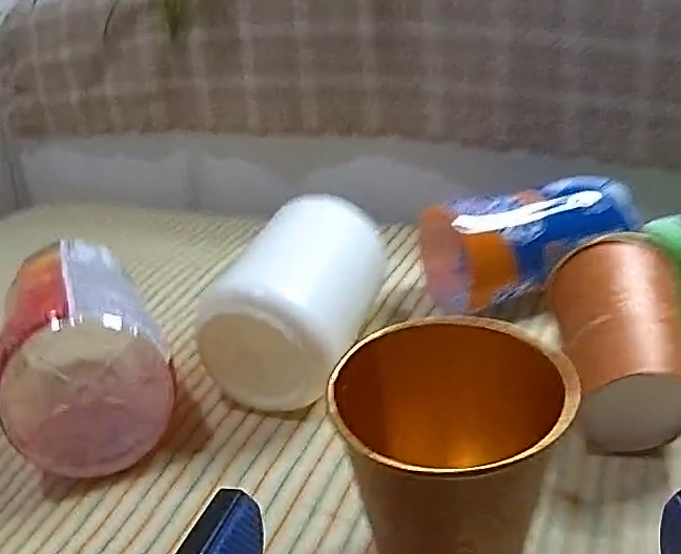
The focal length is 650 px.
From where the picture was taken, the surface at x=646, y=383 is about 0.231 meters away.
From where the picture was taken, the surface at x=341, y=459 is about 0.273 meters away.
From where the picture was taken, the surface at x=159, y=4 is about 0.480 meters away.
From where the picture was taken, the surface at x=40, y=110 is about 0.578 meters away.
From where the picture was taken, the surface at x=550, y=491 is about 0.244 meters away.
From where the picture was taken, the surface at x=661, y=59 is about 0.367 meters away.
